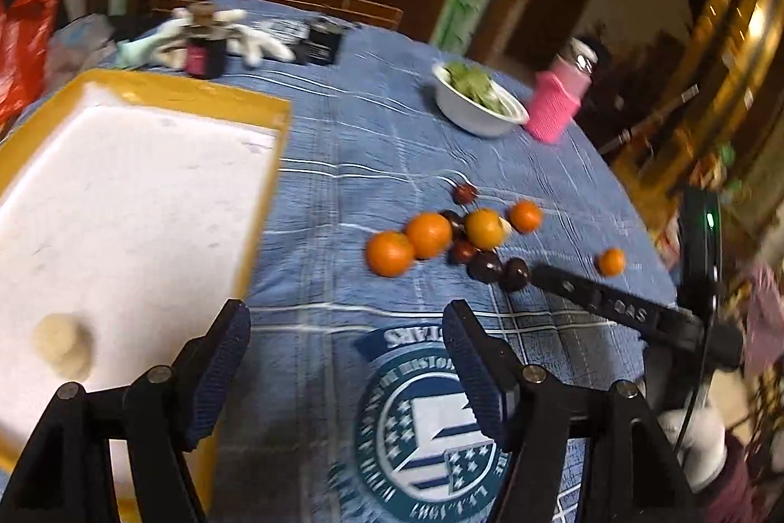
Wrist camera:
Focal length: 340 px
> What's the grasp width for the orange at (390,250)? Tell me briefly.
3.4 cm
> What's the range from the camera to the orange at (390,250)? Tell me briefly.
About 23.0 cm from the camera.
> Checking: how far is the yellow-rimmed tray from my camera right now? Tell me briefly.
25.8 cm or so.
